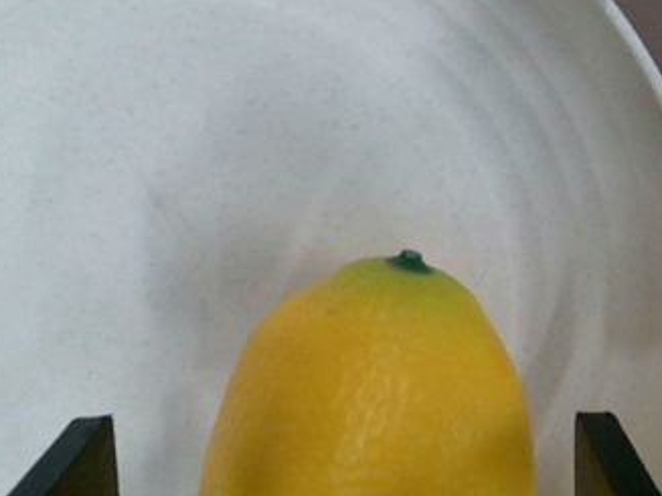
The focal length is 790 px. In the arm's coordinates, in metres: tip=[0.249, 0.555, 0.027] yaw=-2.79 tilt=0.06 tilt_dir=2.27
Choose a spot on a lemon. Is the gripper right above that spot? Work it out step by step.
Lemon: pixel (367, 492)
Spot straight below the gripper: (346, 428)
Gap right in the image ~ 0.004 m
Gap up in the image ~ 0.012 m, ignoring height (the point only appears below the landing spot because of the viewpoint)
Image right, in the arm's axes = (cos(yaw), sin(yaw)) = (cos(-2.79), sin(-2.79)) = (-0.939, -0.344)
Image up, in the arm's axes = (-sin(yaw), cos(yaw)) = (0.344, -0.939)
Move = gap right * image right + gap up * image up = 0.004 * (-0.939, -0.344) + 0.012 * (0.344, -0.939) = (0.000, -0.013) m
Goal = tip + move = (0.249, 0.555) + (0.000, -0.013) = (0.249, 0.542) m
Distance to move = sqrt(0.000**2 + (-0.013)**2) = 0.013 m
Lined up (within 0.02 m)? 0.013 < 0.02, so yes
